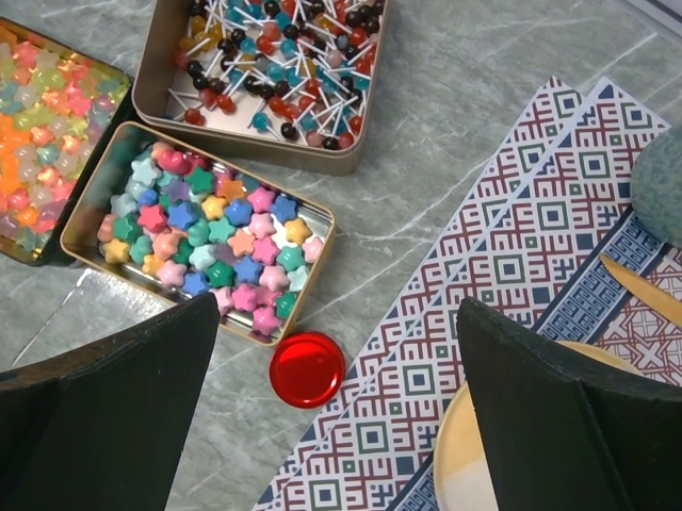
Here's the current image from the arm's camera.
| remaining stroke from the fingertips to the gold tin at (108, 181) | 18.4cm. |
| the jelly tin at (209, 210) lateral offset from jaws | Left by 11.5cm. |
| tool tip to the red lid | 21.4cm. |
| the gold tin at (108, 181) sideways correction | Left by 19.6cm. |
| gripper advance to level with the jelly tin at (209, 210) | 17.4cm. |
